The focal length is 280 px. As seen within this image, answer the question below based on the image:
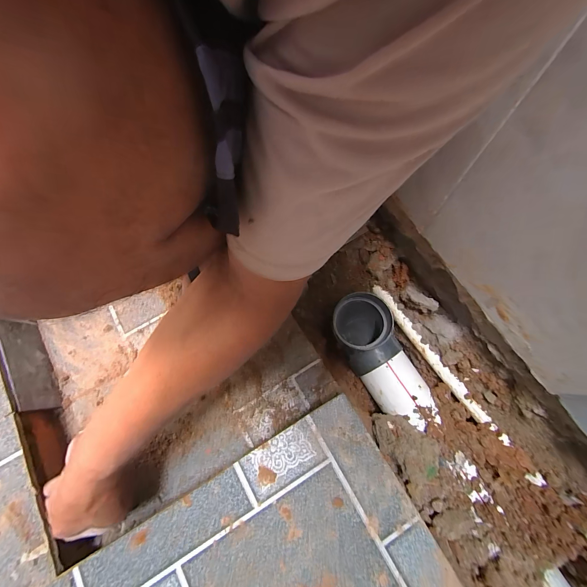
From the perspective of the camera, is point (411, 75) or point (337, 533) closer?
point (411, 75)

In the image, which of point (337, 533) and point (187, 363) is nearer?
point (187, 363)

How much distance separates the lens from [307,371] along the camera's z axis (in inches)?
17.68

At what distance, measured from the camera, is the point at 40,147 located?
3.11 inches

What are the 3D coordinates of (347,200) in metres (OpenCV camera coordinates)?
(0.030, -0.051, 0.157)

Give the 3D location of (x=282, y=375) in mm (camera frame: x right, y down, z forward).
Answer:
(-17, 129, 446)

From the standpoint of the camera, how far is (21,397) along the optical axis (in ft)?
1.269

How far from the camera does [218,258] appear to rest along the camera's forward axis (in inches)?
9.75

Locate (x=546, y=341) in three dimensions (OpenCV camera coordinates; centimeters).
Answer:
(26.4, 5.0, 29.6)

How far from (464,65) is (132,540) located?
48.4 centimetres

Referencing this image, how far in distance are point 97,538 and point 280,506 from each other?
0.878 feet

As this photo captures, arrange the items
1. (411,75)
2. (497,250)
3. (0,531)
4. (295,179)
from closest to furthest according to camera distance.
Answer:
(411,75) → (295,179) → (497,250) → (0,531)

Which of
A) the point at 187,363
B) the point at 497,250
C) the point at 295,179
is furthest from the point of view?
the point at 497,250

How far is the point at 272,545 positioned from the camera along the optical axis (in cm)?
31.6

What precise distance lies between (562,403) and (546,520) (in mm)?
193

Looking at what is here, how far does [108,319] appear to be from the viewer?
0.476 meters

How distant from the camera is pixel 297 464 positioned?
13.31 inches

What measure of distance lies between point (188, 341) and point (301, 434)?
0.640ft

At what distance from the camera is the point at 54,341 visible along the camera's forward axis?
0.468m

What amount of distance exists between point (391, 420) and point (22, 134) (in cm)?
49.6

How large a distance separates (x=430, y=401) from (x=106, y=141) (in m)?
0.508

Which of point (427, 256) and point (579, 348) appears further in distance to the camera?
point (427, 256)

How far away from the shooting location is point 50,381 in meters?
0.440
